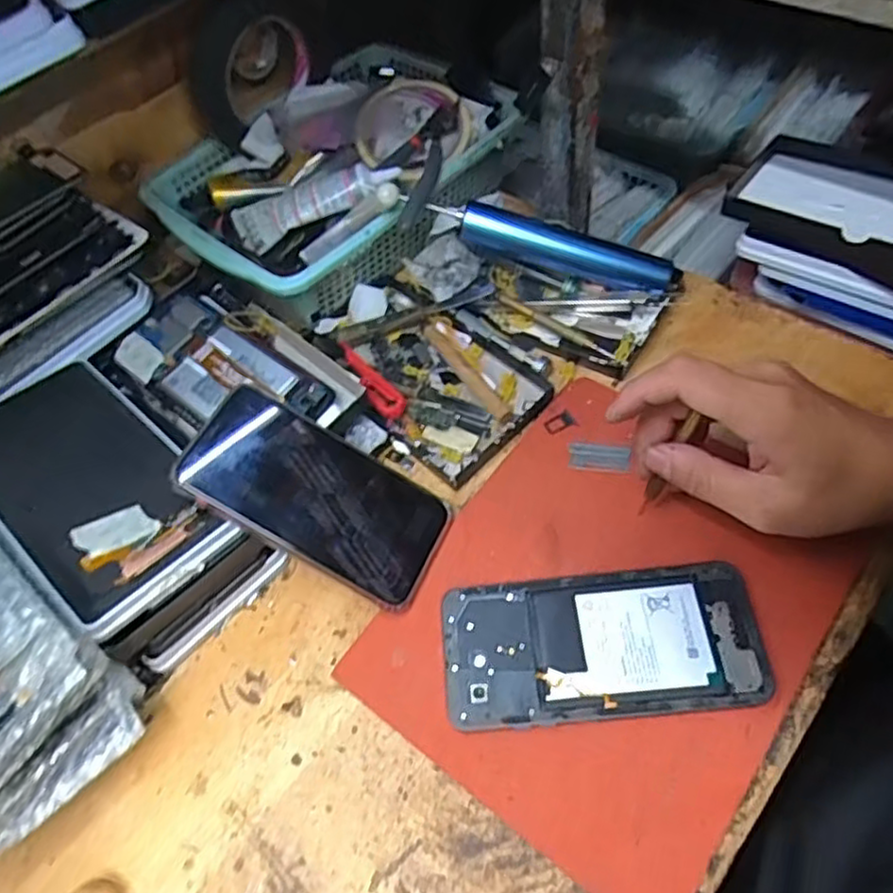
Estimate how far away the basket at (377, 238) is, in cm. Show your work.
Edges: (229, 279), (504, 91)
True size across the line of sight ≈ 27.0 cm
Apparent size = √((504 − 229)² + (279 − 91)²) = 333 px
Focal length ≈ 690 px
Depth = focal length × true size / apparent size = 690 × 27.0 / 333 = 55.9 cm
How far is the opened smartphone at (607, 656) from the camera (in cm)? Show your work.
Edges: (444, 660), (759, 630)
True size across the line of sight ≈ 16.8 cm
Apparent size = √((759 − 444)² + (660 − 630)²) = 316 px
Depth = focal length × true size / apparent size = 690 × 16.8 / 316 = 36.7 cm
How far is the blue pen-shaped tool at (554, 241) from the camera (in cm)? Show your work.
Edges: (426, 207), (677, 283)
True size across the line of sight ≈ 19.0 cm
Apparent size = √((677 − 426)² + (283 − 207)²) = 262 px
Depth = focal length × true size / apparent size = 690 × 19.0 / 262 = 50.0 cm
